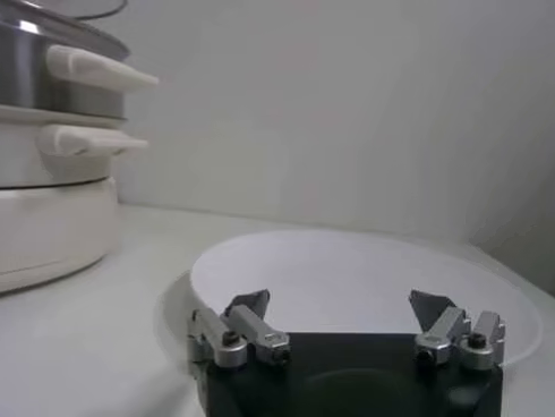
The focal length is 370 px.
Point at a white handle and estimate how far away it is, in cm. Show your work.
Location: (76, 66)
Endpoints: (46, 59), (157, 83)
Span in pixels = sqrt((157 - 46)**2 + (83 - 59)**2) = 114 px
Physical span ~ 9.3 cm
Distance from the camera = focal length * physical span / span in pixels = 370 * 9.3 / 114 = 30.2 cm
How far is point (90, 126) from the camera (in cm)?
32.8
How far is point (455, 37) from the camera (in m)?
0.642
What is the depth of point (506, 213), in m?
0.725
